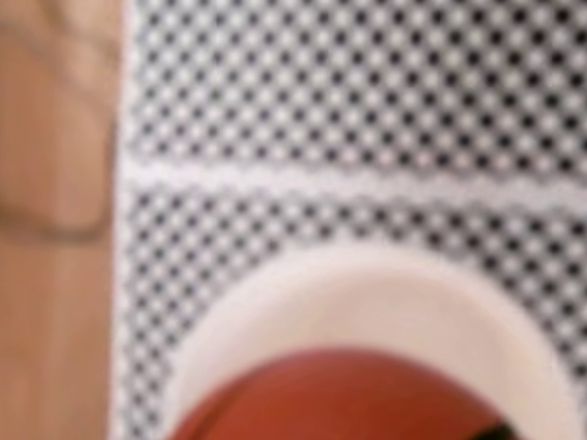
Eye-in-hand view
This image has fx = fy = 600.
am i right that the spot at x=500, y=269 is further from camera than the spot at x=65, y=158
(A) Yes
(B) No
(B) No
Compare the depth of the spot at x=95, y=39 and the spot at x=151, y=227. Which is farther?
(A) the spot at x=151, y=227
(B) the spot at x=95, y=39
(B) the spot at x=95, y=39
How far do you reckon the spot at x=151, y=227 is from the spot at x=392, y=191?
(A) 5.8 cm
(B) 9.4 cm
(C) 3.5 cm
(B) 9.4 cm
I want to know how far the spot at x=392, y=191 is from the camera.
(A) 39.8 cm
(B) 21.6 cm
(B) 21.6 cm
At what distance from the camera does the spot at x=124, y=234 appear?
(A) 24.3 cm
(B) 47.7 cm
(A) 24.3 cm
distance from the spot at x=500, y=269 to the spot at x=95, y=39?
(A) 87.0 cm
(B) 175.0 cm
(A) 87.0 cm
What is the distance between the camera and the spot at x=514, y=35?
(A) 29.7 cm
(B) 43.0 cm
(C) 20.5 cm
(C) 20.5 cm
